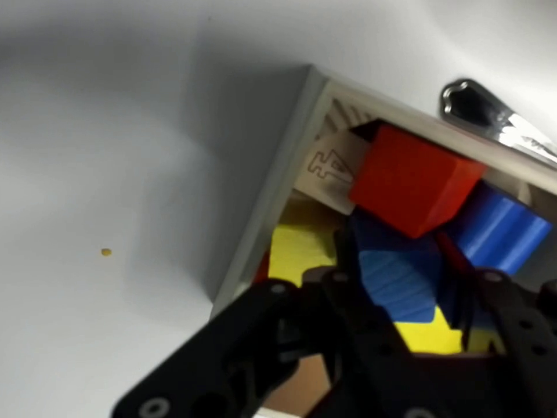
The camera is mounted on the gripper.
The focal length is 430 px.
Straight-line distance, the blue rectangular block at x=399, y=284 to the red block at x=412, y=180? 3.7 centimeters
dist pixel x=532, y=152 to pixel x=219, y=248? 15.6 centimeters
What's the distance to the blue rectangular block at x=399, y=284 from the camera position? 14.6 centimeters
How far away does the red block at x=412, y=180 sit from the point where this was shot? 14.0 centimeters
